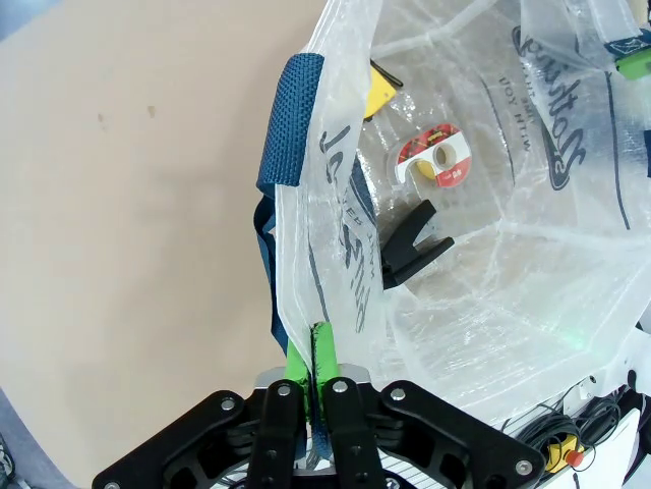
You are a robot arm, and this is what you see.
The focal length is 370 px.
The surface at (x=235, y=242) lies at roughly 36.1cm from the camera.
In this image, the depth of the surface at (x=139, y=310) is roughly 35.5cm.
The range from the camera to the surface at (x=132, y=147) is 32.9cm.
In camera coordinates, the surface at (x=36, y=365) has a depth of 33.9cm.
